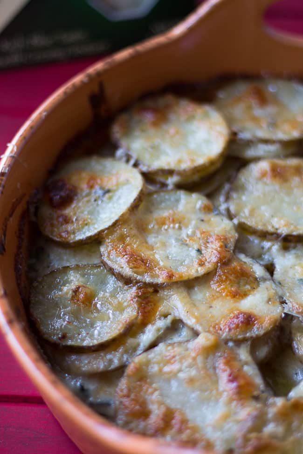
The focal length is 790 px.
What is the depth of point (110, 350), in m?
0.315
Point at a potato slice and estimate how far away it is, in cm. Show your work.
Pixel: (127, 341)
Endpoints: (66, 371), (172, 307)
Apparent span = sqrt((172 - 66)**2 + (371 - 307)**2) = 124 px
Actual span ~ 5.0 cm
Distance = focal length * actual span / apparent span = 790 * 5.0 / 124 = 31.9 cm
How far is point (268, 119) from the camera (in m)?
0.415
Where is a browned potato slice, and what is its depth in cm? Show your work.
Pixel: (191, 394)
Endpoints: (117, 394), (261, 394)
Apparent span = 261 - 117 = 144 px
Actual span ~ 5.4 cm
Distance = focal length * actual span / apparent span = 790 * 5.4 / 144 = 29.6 cm
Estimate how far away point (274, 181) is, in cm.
37.8
